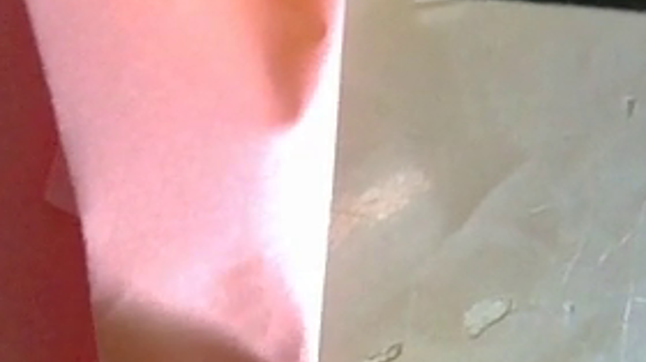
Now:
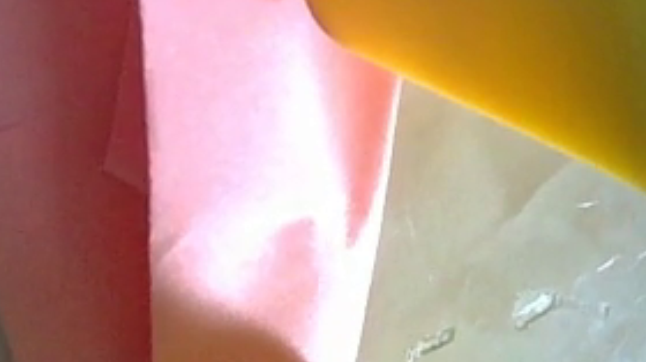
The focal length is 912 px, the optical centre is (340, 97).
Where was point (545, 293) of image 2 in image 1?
[499, 300]
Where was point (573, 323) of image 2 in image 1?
[534, 325]
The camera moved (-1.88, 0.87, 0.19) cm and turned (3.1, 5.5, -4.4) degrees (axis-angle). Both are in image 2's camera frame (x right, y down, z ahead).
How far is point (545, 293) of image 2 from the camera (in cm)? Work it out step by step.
In image 1: (499, 300)
Lens distortion: small
With the camera's turn undone = (499, 300) rotated by (-3.1, -5.5, 4.4) degrees = (394, 358)
Disparity in x = 394 − 545 = -151 px
Pixels from centre = 394 − 340 = 54 px
Depth = (focal length × move right − pixels from centre × move ahead) / disparity = (912 × (-1.88) − 54 × 0.19) / (-151) = (-1714.56 − 10.26) / (-151) = -1724.82 / (-151) = 11.4 cm
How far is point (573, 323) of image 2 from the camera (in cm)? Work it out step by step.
In image 1: (534, 325)
Lens distortion: small
With the camera's turn undone = (534, 325) rotated by (-3.1, -5.5, 4.4) degrees = (427, 385)
Disparity in x = 427 − 573 = -146 px
Pixels from centre = 427 − 340 = 87 px
Depth = (focal length × move right − pixels from centre × move ahead) / disparity = (912 × (-1.88) − 87 × 0.19) / (-146) = (-1714.56 − 16.53) / (-146) = -1731.09 / (-146) = 11.9 cm
